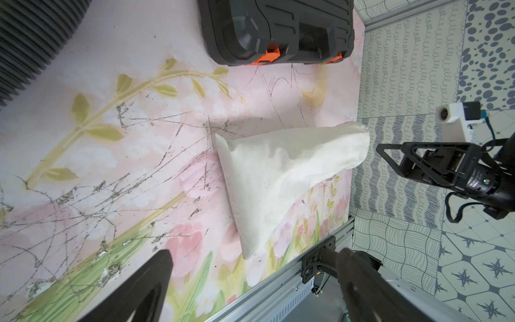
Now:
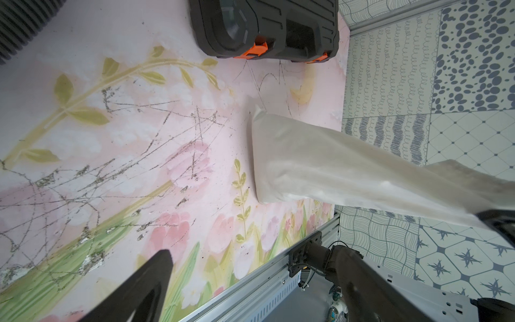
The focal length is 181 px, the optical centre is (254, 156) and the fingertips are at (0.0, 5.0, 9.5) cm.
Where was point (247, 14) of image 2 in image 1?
[258, 21]
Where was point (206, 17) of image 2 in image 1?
[216, 26]
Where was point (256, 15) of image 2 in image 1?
[268, 21]
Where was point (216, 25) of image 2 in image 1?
[228, 35]
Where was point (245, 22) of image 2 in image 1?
[257, 31]
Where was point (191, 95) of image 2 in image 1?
[202, 105]
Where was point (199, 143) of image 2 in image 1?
[211, 153]
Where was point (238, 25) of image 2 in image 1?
[249, 34]
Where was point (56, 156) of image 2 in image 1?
[74, 174]
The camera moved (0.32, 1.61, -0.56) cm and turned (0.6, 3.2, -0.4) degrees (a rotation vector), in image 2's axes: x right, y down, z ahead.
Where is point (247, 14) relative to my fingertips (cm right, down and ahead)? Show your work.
Match in image 1: (258, 21)
Lens distortion: small, but non-square pixels can throw off triangulation
Depth by eye ≈ 21.9 cm
Right of the camera ≈ -0.8 cm
Down from the camera ≈ -16.2 cm
Offset = (right, down, depth) − fingertips = (-0.8, -16.2, 21.9) − (0.0, 5.0, 9.5) = (-0.8, -21.2, 12.4) cm
Between the fingers? no
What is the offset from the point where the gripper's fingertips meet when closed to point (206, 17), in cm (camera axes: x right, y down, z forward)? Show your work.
Match in image 1: (216, 26)
Lens distortion: small
With the camera's turn undone = (216, 26) rotated by (-0.6, -3.2, 0.4) degrees = (207, 27)
Parallax in y = 27 − 17 = 10 px
Pixels from centre = 27 − 156 = -129 px
Depth = (focal length × move down − pixels from centre × move ahead) / parallax = (181 × 1.61 − (-129) × (-0.56)) / 10 = (291.41 − 72.24) / 10 = 219.17 / 10 = 21.9 cm
Right of the camera ≈ -5.8 cm
Down from the camera ≈ -15.9 cm
Offset = (right, down, depth) − fingertips = (-5.8, -15.9, 21.9) − (0.0, 5.0, 9.5) = (-5.8, -20.9, 12.4) cm
Between the fingers? no
